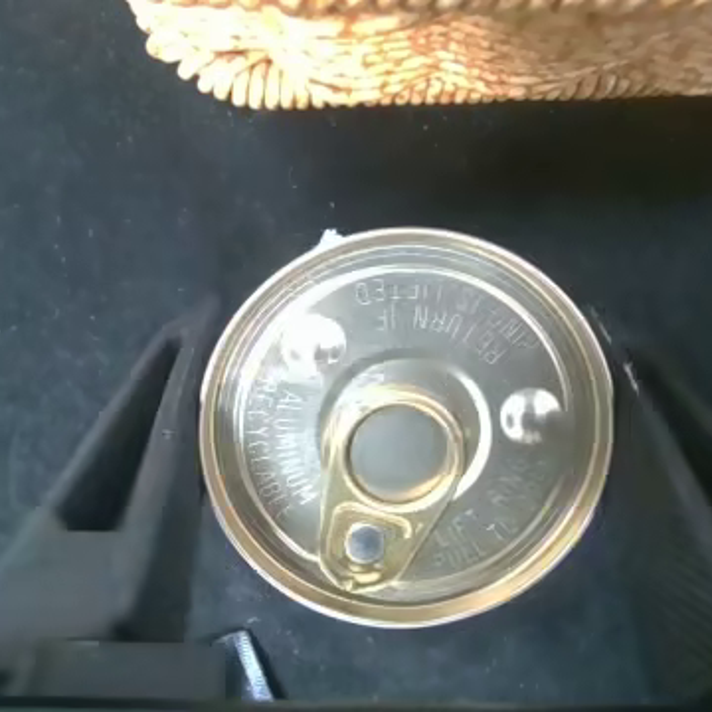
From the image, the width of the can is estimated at 71 millimeters.
